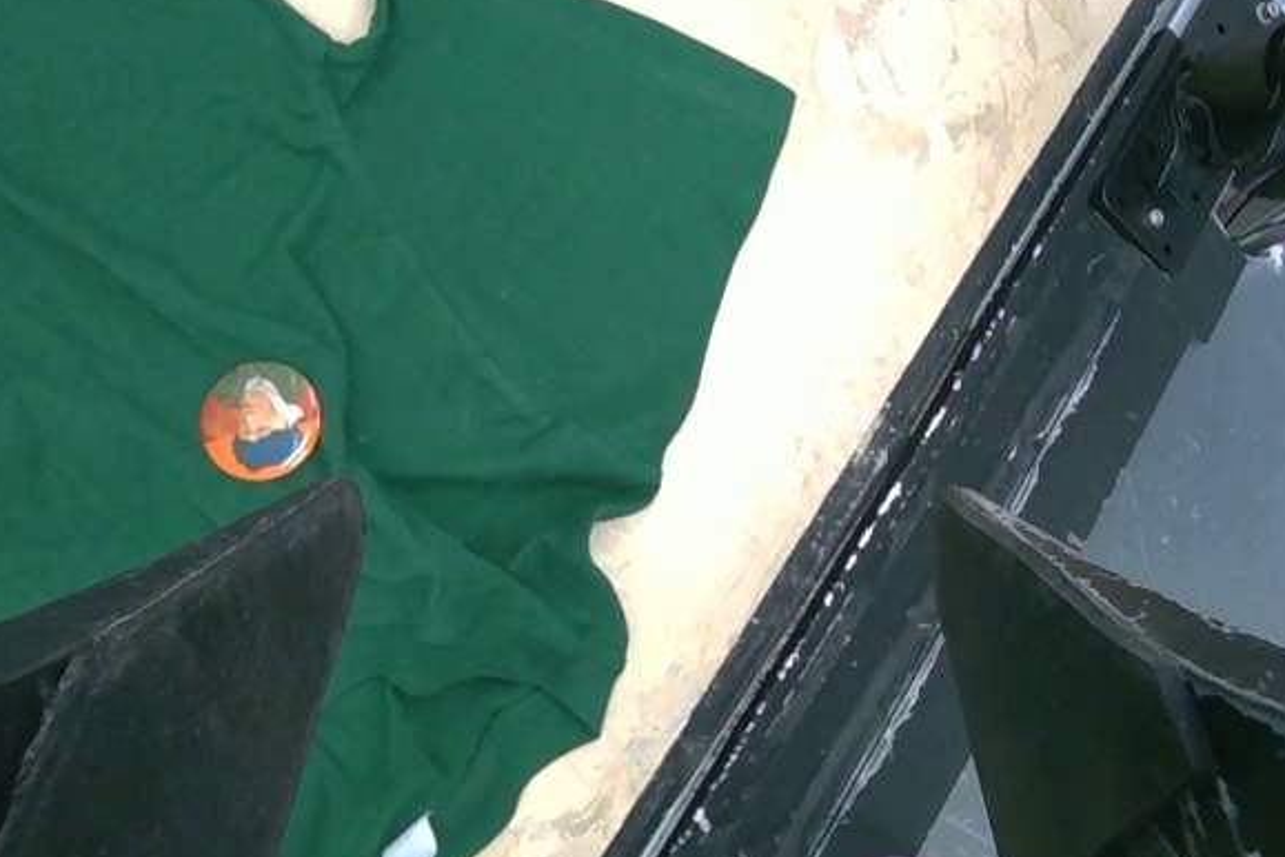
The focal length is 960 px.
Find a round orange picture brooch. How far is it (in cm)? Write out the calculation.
Location: (265, 400)
Opposite edges: (200, 421), (320, 421)
Apparent size = 320 - 200 = 120 px
Physical size ≈ 4.3 cm
Depth = focal length × physical size / apparent size = 960 × 4.3 / 120 = 34.4 cm
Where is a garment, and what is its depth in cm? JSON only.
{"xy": [100, 189], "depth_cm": 34.2}
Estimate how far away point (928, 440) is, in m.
0.47
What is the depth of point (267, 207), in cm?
36.3
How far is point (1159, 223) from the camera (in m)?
0.53
